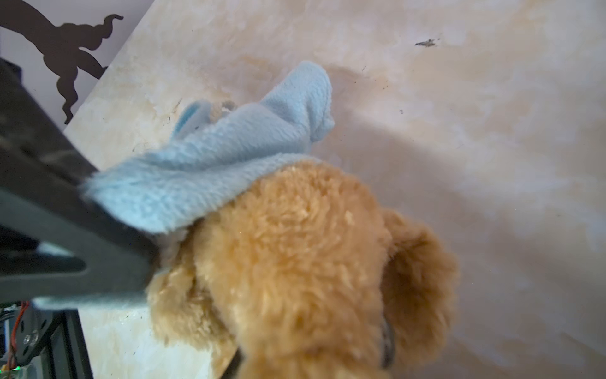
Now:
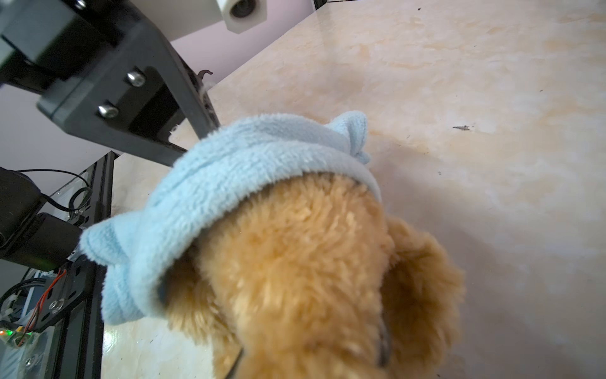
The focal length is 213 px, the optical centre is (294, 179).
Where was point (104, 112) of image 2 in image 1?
out of view
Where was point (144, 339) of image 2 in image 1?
[127, 352]
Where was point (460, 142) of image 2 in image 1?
[425, 64]
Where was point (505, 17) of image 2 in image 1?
out of view
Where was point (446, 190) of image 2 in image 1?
[409, 133]
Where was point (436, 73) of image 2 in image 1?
out of view
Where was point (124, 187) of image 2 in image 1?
hidden
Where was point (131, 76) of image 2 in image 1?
out of view
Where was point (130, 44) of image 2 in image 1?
out of view
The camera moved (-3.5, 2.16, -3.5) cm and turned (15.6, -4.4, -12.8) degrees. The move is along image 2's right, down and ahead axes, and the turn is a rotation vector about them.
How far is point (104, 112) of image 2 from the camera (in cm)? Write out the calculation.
Same point in image 1: out of view, so can't triangulate
Depth by eye ≈ 10.3 cm
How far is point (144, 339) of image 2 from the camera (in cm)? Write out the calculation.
Same point in image 1: (127, 352)
Lens distortion: small, but non-square pixels can throw off triangulation
Depth by eye ≈ 20.6 cm
